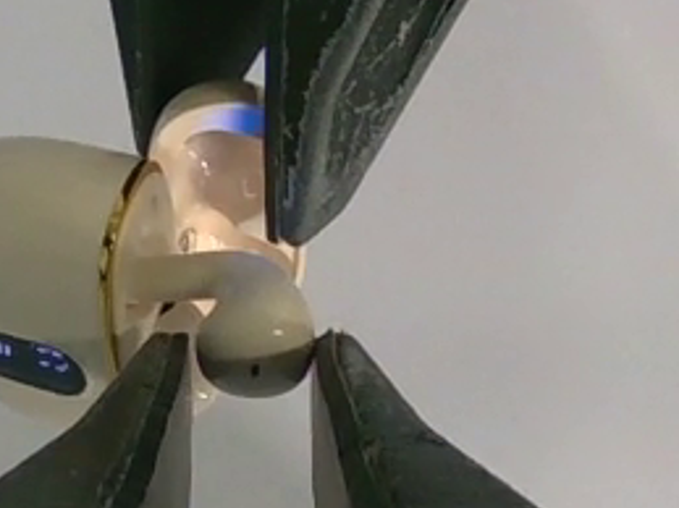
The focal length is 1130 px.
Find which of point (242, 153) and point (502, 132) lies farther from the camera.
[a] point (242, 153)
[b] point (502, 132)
b
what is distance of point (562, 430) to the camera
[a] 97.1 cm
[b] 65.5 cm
b
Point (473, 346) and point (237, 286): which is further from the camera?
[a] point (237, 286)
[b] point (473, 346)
b
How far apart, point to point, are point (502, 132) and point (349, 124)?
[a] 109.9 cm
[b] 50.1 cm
b
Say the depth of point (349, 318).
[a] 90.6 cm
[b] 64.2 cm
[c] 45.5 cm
b
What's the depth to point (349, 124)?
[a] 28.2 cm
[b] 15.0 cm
b
